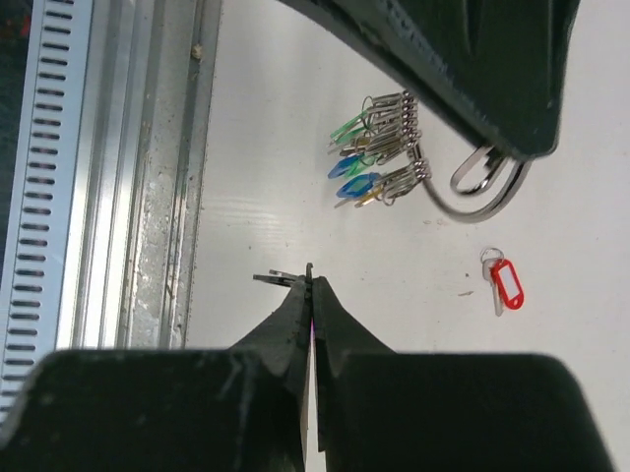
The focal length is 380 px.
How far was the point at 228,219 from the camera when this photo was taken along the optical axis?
11.72 inches

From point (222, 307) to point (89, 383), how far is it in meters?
0.273

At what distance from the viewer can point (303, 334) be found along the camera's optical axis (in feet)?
0.289

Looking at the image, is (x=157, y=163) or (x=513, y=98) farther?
(x=157, y=163)

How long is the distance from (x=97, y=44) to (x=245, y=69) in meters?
0.109

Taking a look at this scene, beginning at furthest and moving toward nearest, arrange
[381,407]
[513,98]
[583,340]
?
1. [583,340]
2. [513,98]
3. [381,407]

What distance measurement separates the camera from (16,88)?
10.65 inches

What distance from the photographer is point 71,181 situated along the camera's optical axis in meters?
0.277

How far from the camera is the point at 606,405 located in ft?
1.208

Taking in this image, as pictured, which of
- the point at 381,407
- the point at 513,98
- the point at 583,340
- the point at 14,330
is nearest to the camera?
the point at 381,407

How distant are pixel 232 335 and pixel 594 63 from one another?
42.0cm

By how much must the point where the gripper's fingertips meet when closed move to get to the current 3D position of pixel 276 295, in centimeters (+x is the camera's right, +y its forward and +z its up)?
(-3.1, 15.5, -2.7)

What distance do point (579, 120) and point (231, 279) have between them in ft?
1.167

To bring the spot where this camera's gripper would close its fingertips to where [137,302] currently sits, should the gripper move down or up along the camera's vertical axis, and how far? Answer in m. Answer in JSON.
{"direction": "down", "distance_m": 0.030}

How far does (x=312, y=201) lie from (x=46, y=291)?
0.207 metres

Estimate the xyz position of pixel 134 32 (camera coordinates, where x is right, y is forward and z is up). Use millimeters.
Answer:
(-138, 286, 156)

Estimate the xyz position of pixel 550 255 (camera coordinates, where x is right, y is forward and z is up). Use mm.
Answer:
(220, 356, -15)

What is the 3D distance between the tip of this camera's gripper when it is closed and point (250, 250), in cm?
15.9

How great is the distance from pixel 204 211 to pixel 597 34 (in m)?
0.406

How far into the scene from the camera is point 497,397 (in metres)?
0.032

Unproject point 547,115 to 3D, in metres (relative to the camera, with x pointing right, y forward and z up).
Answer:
(0.059, 0.097, 0.032)

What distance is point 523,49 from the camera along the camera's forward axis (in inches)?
3.54

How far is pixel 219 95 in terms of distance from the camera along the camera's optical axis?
296 millimetres

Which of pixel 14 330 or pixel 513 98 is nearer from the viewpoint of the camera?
pixel 513 98

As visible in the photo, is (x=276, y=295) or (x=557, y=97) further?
(x=276, y=295)

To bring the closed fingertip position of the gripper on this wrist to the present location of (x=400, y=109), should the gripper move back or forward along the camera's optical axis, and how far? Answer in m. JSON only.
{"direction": "forward", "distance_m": 0.048}

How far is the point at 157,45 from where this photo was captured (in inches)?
11.39
